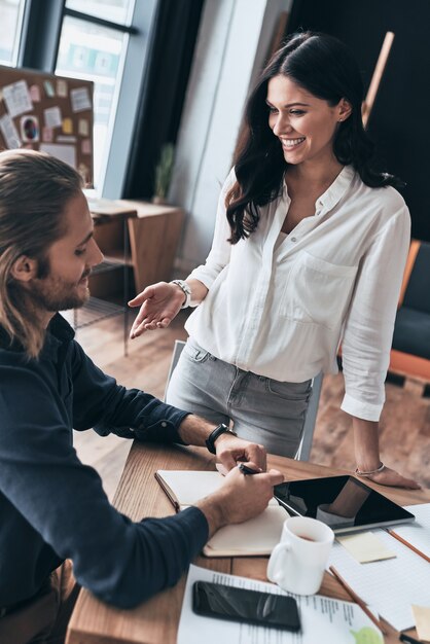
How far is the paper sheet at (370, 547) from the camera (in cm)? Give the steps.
Edge pixels: (337, 538), (395, 556)
True size parallel to the image plane ~ 10.4 cm
Apparent size = sqrt((395 - 337)**2 + (556 - 538)**2) = 61 px
Focal length ~ 720 px
Depth = focal length * true size / apparent size = 720 * 10.4 / 61 = 122.8 cm
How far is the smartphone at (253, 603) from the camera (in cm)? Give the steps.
Edge pixels: (192, 596), (300, 615)
True size parallel to the image plane ~ 15.4 cm
Apparent size = sqrt((300 - 192)**2 + (615 - 596)**2) = 110 px
Depth = focal length * true size / apparent size = 720 * 15.4 / 110 = 100.8 cm
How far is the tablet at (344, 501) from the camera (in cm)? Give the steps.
Edge pixels: (274, 489), (414, 519)
True size parallel to the image plane ~ 26.4 cm
Apparent size = sqrt((414 - 274)**2 + (519 - 489)**2) = 143 px
Depth = focal length * true size / apparent size = 720 * 26.4 / 143 = 132.9 cm
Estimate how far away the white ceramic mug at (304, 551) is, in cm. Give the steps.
Edge pixels: (312, 518), (289, 592)
True size parallel to the image plane ~ 11.2 cm
Apparent size = sqrt((312 - 289)**2 + (592 - 518)**2) = 77 px
Depth = focal length * true size / apparent size = 720 * 11.2 / 77 = 104.7 cm
